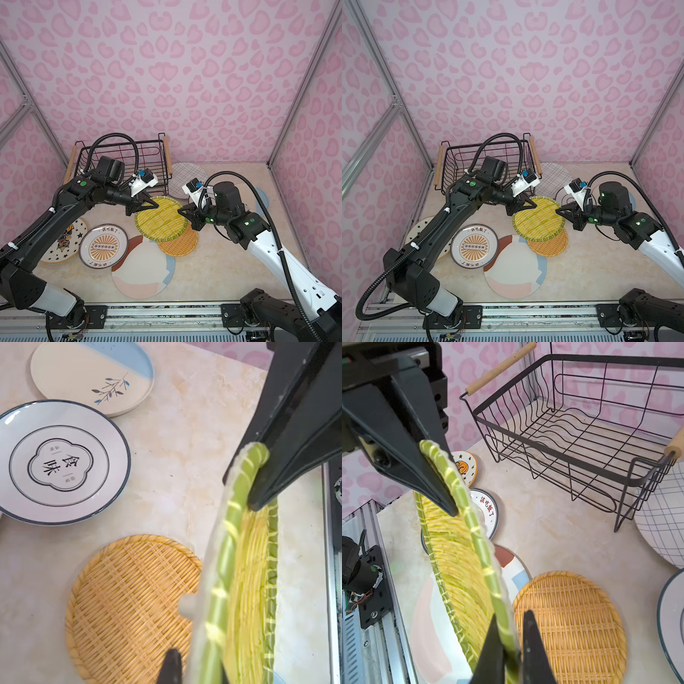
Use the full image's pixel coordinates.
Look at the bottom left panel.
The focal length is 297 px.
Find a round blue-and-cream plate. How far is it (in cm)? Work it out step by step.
Position in the image: (92, 369)
Edges: (34, 350), (152, 386)
Apparent size = sqrt((152 - 34)^2 + (386 - 350)^2) = 123 px
Real size: about 21.4 cm
Distance from the camera = focal length * real size / apparent size = 297 * 21.4 / 123 = 51.7 cm
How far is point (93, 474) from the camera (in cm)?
44.1
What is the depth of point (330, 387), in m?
0.12
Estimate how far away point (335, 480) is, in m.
0.51
